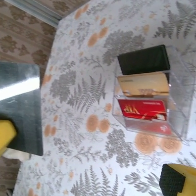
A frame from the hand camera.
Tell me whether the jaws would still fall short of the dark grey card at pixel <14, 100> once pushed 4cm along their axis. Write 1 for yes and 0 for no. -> 1
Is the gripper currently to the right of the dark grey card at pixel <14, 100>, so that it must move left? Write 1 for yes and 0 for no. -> 1
